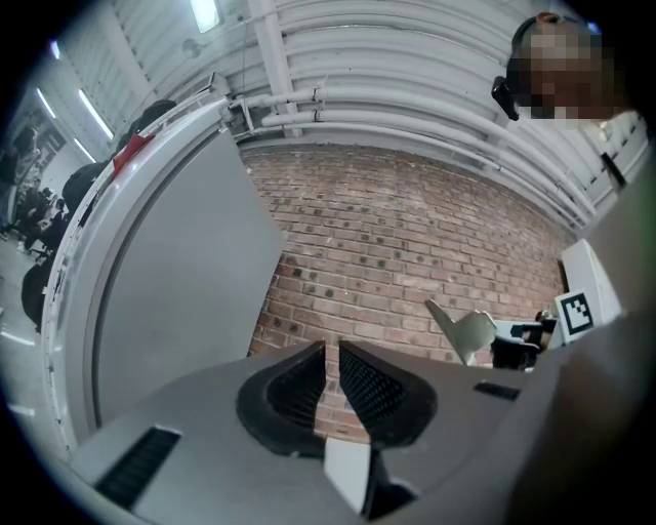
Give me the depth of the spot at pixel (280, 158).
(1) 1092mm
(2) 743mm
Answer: 1
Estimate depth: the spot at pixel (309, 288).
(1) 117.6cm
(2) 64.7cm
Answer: 2
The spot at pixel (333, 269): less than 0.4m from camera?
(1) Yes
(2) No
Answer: 2
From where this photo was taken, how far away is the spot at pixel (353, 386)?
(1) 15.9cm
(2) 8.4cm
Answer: 2
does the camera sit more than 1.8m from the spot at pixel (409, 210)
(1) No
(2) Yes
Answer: 1
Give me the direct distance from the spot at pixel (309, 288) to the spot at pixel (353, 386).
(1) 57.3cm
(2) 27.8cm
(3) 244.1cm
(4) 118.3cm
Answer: 1
